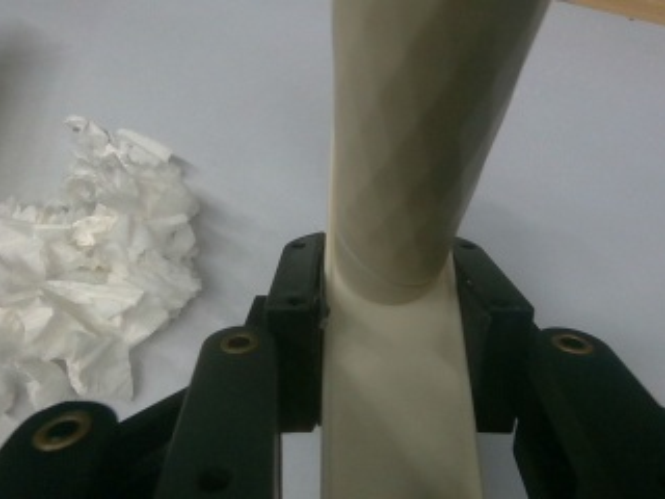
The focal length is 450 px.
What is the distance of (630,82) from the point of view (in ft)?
0.791

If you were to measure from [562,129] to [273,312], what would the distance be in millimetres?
207

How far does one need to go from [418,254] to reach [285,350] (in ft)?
0.093

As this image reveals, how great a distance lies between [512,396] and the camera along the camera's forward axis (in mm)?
78

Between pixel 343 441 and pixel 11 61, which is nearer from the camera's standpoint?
pixel 343 441

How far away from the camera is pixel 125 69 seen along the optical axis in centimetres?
28.5

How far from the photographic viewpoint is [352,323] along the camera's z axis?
0.085 metres

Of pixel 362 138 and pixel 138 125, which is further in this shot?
pixel 138 125

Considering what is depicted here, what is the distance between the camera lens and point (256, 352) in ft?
0.233

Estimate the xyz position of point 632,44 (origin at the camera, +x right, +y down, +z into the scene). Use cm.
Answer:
(17.4, -11.8, 25.8)

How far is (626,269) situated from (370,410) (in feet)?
0.515

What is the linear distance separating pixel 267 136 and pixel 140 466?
0.199 meters

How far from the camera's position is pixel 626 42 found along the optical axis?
259mm

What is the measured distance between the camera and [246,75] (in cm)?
27.0

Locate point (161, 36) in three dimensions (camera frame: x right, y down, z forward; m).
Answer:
(-0.115, -0.143, 0.302)

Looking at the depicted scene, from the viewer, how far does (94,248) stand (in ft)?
0.575

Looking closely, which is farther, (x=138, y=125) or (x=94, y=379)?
(x=138, y=125)

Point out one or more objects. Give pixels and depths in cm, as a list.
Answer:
- brush [404, 312]: 8.5 cm
